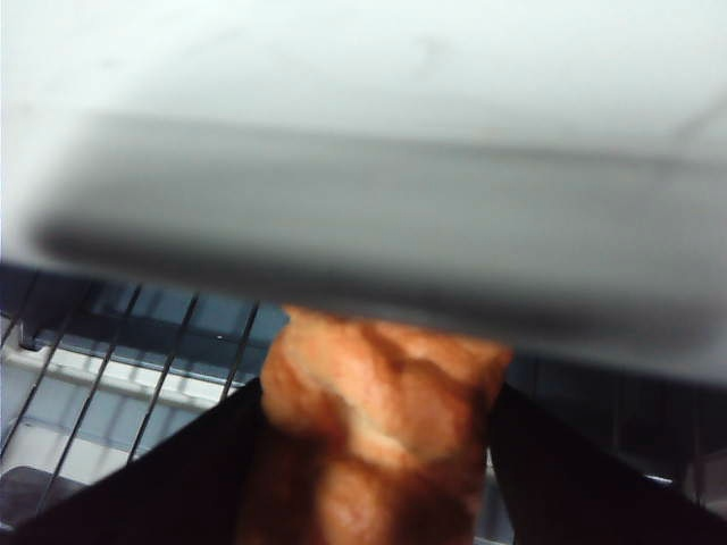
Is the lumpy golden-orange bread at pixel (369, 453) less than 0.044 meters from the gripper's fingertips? Yep
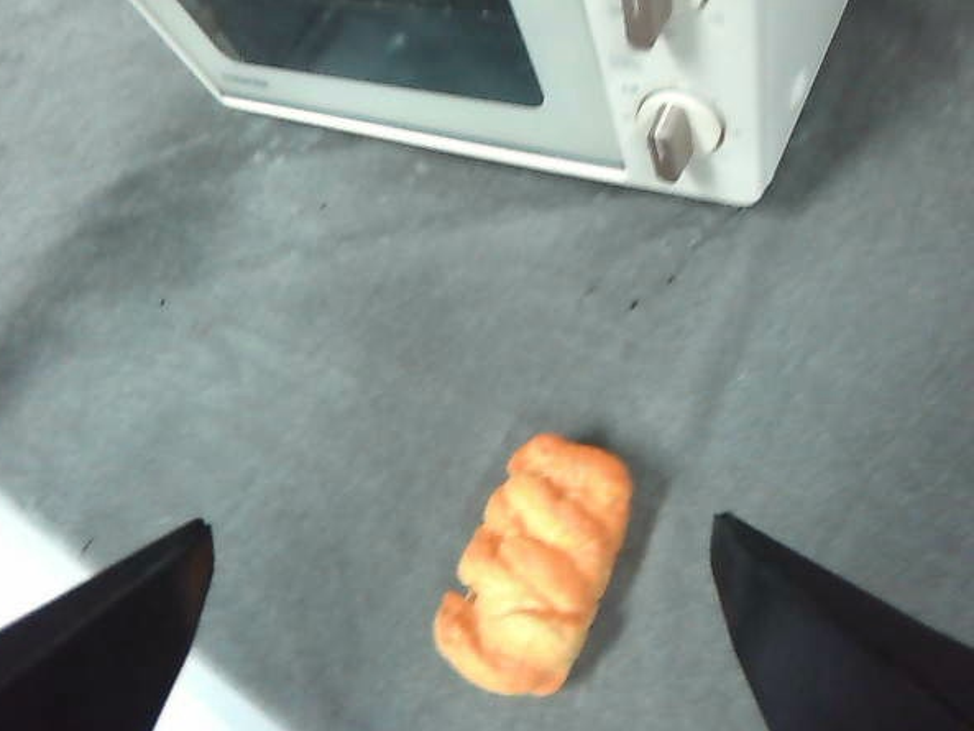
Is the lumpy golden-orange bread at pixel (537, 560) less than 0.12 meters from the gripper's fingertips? Nope
